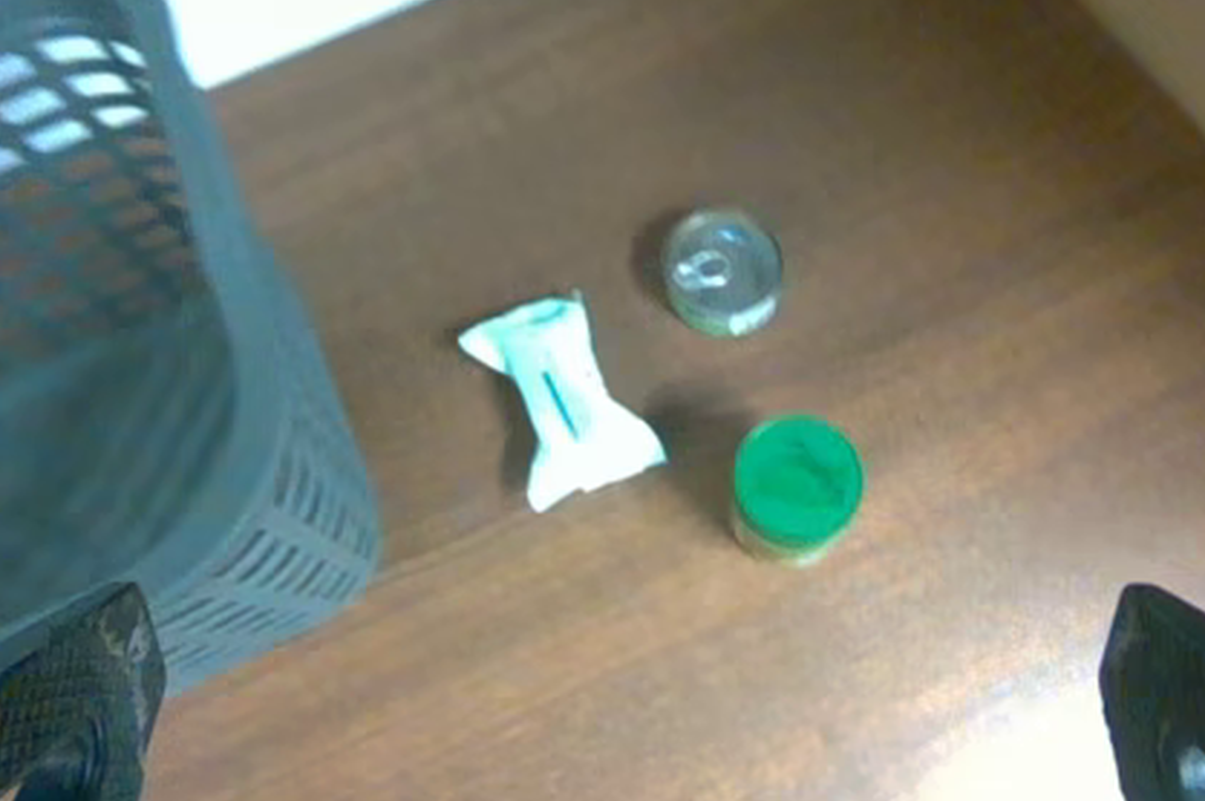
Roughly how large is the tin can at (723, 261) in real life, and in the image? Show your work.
Real size ≈ 8.2 cm
Opposite edges: (723, 208), (723, 335)
Apparent size = 335 − 208 = 127 px
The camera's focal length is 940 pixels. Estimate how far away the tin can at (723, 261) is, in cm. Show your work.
Depth = focal length × real size / apparent size = 940 × 8.2 / 127 = 60.7 cm
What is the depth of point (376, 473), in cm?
57.8
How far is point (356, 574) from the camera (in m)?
0.503
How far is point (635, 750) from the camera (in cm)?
50.4
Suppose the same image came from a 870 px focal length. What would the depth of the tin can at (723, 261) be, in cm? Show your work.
Depth = focal length × real size / apparent size = 870 × 8.2 / 127 = 56.2 cm
